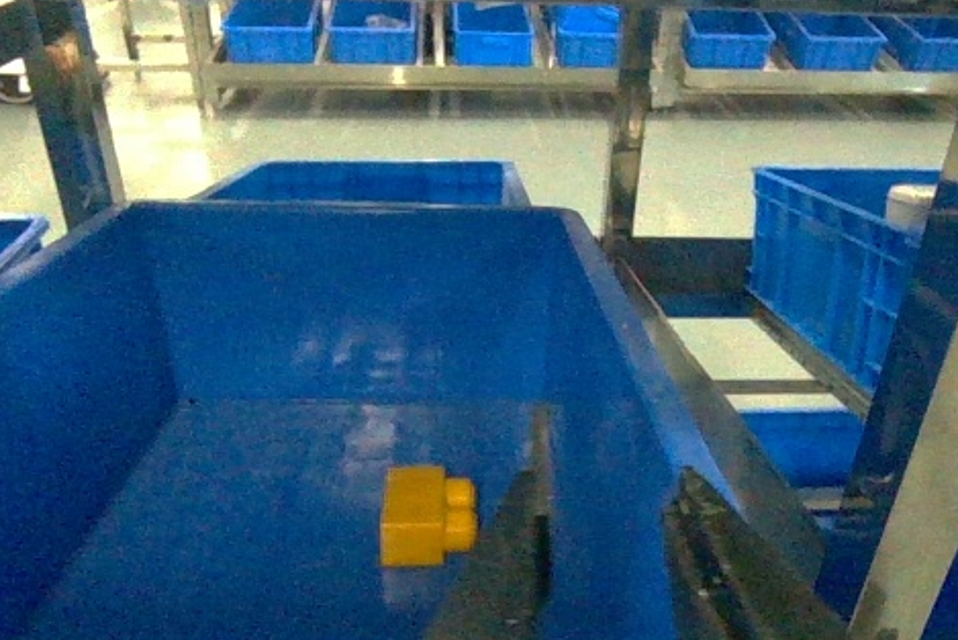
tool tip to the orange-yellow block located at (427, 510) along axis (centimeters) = 29.4
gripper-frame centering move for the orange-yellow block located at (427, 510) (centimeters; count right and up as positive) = -6.8, -28.2
